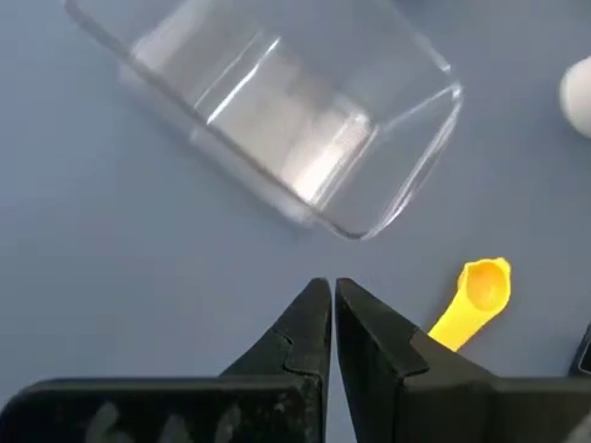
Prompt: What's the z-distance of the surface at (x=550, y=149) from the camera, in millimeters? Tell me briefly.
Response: 457 mm.

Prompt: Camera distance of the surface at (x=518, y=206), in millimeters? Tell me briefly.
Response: Roughly 435 mm from the viewpoint.

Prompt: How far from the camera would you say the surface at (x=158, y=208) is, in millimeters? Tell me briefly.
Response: I'd estimate 318 mm.

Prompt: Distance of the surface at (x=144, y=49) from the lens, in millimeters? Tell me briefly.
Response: Around 327 mm.

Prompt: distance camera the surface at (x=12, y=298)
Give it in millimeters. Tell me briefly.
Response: The depth is 283 mm.

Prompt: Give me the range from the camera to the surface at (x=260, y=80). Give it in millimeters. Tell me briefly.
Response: I'd say 354 mm.

